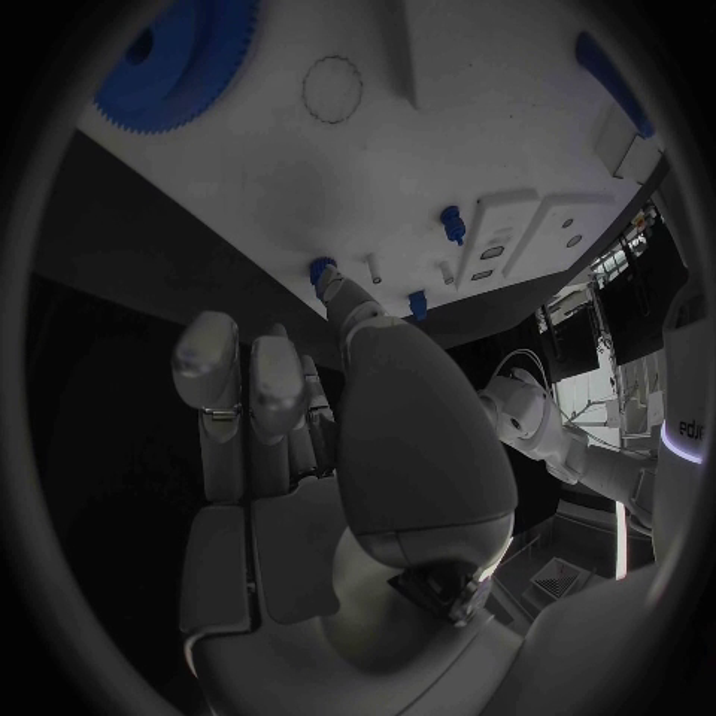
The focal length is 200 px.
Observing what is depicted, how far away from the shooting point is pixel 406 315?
10.85 inches

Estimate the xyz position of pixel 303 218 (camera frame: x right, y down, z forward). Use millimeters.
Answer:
(-29, -65, 104)

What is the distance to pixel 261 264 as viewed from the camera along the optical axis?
12.8 centimetres

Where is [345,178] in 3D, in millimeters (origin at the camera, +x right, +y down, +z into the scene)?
(-4, -73, 87)

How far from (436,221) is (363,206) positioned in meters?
0.057

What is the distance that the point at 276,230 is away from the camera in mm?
106

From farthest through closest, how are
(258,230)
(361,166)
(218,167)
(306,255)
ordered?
1. (306,255)
2. (258,230)
3. (361,166)
4. (218,167)

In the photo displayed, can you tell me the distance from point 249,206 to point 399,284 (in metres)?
0.149

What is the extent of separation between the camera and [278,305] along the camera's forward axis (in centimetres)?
19.0

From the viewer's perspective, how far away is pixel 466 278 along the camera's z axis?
0.610ft

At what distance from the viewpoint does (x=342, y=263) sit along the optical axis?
0.150 meters

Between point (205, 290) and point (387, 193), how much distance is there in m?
0.151

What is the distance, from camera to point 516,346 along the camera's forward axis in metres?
1.141

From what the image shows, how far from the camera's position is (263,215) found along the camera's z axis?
0.094 meters

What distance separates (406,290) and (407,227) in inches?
3.41

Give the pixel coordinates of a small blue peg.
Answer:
(321, 269)

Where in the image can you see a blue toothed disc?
(178, 61)

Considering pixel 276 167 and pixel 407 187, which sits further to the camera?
pixel 407 187

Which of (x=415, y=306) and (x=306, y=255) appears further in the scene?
(x=415, y=306)
